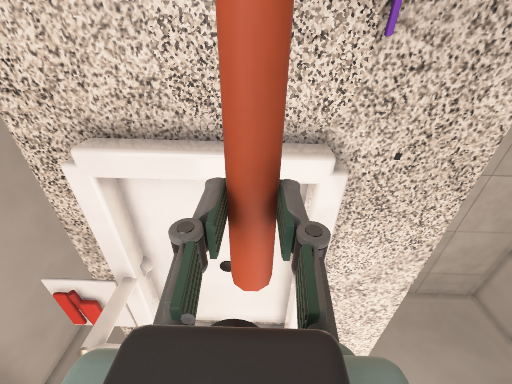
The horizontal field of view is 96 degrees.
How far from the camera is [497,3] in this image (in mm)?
308

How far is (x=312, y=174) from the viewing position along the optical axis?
386mm

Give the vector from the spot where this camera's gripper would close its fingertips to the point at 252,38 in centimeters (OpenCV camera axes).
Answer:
(0.1, -6.8, -4.9)

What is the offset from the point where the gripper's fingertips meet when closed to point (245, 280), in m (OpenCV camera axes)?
(-0.005, 0.052, 0.025)

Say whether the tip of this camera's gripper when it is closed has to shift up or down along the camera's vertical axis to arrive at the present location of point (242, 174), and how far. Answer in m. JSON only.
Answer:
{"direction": "up", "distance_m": 0.019}

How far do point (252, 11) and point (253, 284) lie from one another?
15.3 centimetres

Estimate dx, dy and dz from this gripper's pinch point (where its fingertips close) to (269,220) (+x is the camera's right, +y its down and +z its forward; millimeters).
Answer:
(11, 7, 2)

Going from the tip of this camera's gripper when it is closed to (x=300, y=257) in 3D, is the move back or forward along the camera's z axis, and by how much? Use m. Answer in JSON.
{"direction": "back", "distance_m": 0.042}

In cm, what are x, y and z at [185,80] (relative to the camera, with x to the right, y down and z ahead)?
(-11.3, -17.8, 36.7)

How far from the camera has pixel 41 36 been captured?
0.339 meters

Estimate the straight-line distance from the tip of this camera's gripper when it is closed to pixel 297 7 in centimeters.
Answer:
32.3

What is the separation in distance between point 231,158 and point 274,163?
2.2 cm

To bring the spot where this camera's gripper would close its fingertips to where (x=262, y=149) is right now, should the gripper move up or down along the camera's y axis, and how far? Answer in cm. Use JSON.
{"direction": "up", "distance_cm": 3.0}

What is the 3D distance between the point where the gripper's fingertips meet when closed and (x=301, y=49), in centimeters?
30.9

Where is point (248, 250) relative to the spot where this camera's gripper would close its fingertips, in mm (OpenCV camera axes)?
(-2, 27, 10)

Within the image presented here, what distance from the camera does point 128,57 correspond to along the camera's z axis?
0.352m

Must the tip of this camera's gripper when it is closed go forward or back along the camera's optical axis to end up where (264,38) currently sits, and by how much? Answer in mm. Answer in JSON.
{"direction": "back", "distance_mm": 49}

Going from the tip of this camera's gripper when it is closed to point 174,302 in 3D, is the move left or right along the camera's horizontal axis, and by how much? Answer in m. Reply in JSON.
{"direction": "left", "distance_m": 0.024}

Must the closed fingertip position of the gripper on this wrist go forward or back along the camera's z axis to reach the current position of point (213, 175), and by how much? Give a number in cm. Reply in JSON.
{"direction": "forward", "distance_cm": 25.5}
